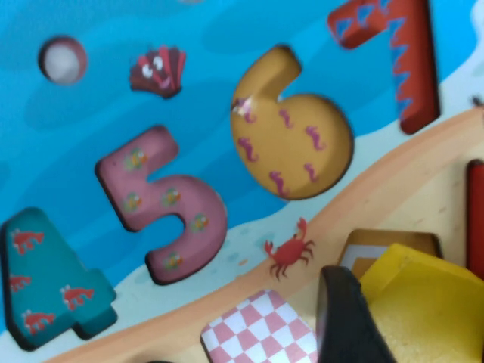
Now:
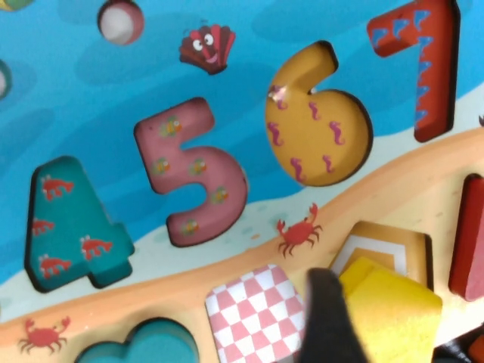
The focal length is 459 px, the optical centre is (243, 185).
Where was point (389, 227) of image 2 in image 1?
[389, 230]
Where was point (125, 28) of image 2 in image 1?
[71, 65]
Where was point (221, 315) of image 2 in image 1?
[222, 349]
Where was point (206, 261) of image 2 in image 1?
[194, 295]
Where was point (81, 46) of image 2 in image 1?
[26, 90]
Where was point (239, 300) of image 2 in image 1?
[238, 331]
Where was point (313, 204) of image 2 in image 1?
[300, 219]
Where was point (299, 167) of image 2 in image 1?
[280, 180]
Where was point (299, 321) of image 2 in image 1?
[307, 344]
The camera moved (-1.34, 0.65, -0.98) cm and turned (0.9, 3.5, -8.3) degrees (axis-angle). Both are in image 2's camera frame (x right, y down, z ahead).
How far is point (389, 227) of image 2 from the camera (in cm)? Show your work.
Match in image 1: (389, 230)
Lens distortion: small
Without the rotation = (389, 230) rotated by (-0.9, -3.5, 8.3) degrees = (351, 255)
Disparity in x = 351 - 389 = -38 px
Pixels from centre = 351 - 243 = 108 px
Depth = (focal length · move right - pixels from centre · move ahead) / disparity = (459 · (-1.34) - 108 · (-0.98)) / (-38) = (-615.06 - (-105.84)) / (-38) = -509.22 / (-38) = 13.4 cm
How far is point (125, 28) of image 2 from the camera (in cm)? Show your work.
Match in image 1: (71, 65)
Lens distortion: small
Without the rotation = (71, 65) rotated by (-0.9, -3.5, 8.3) degrees = (58, 44)
Disparity in x = 58 - 125 = -67 px
Pixels from centre = 58 - 243 = -185 px
Depth = (focal length · move right - pixels from centre · move ahead) / disparity = (459 · (-1.34) - (-185) · (-0.98)) / (-67) = (-615.06 - 181.3) / (-67) = -796.36 / (-67) = 11.9 cm
